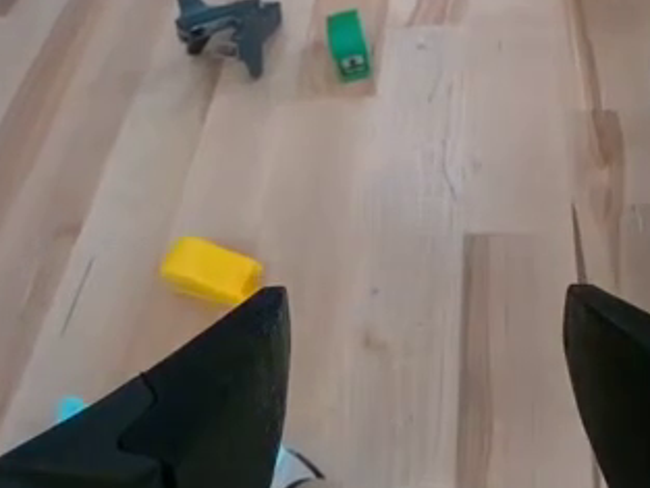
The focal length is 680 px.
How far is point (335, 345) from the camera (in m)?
0.257
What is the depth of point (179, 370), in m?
0.077
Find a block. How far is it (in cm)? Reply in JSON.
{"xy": [208, 273], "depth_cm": 26.5}
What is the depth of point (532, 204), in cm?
27.7
